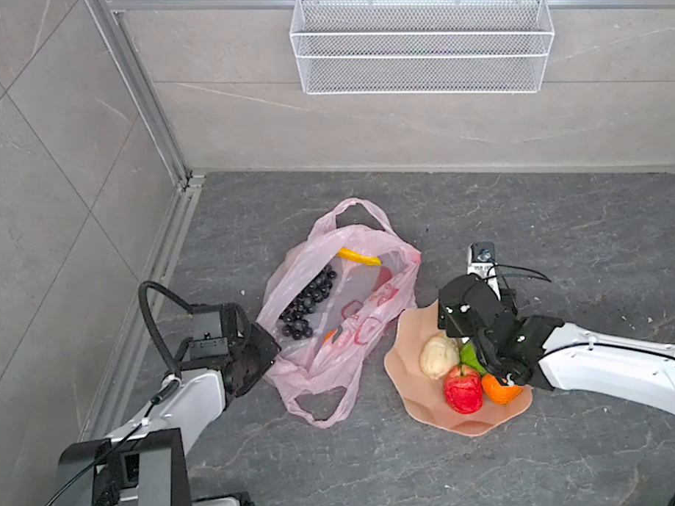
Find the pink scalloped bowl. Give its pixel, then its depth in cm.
(423, 395), 87.4 cm
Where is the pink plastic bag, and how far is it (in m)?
(339, 288), 1.036 m
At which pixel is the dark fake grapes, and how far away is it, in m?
(296, 319), 0.961 m
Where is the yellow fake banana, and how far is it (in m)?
(375, 260), 1.048 m
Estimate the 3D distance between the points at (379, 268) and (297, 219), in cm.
22.4
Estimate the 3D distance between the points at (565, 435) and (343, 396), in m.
0.362
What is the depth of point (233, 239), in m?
1.109
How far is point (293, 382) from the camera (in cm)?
85.9
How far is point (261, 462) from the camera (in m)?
0.832
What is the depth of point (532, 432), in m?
0.863
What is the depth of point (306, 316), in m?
0.982
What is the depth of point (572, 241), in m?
1.107
